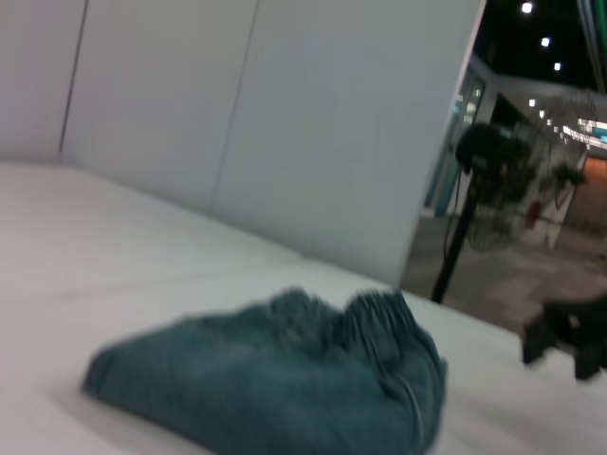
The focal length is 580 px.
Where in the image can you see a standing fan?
(479,203)

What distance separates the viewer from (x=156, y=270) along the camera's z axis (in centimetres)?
66.5

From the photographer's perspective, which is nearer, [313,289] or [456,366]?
[456,366]

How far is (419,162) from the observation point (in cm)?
94.1

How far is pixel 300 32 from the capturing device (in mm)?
1011

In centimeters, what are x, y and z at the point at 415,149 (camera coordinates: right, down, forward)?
(19.3, -13.2, 94.2)

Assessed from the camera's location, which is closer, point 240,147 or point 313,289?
point 313,289

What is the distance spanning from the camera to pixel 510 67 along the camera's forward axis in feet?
15.337

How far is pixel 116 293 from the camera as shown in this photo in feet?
1.867

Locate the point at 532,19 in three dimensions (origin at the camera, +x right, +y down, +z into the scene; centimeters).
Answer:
(184.0, -165.2, 456.9)

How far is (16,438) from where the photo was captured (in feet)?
1.044

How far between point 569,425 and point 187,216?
2.201 feet

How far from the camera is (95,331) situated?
0.476 metres

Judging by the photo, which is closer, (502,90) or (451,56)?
(451,56)

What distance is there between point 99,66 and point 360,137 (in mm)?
585

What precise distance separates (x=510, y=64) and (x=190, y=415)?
4885 millimetres

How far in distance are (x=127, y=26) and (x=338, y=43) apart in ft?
1.479

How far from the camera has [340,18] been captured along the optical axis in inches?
38.64
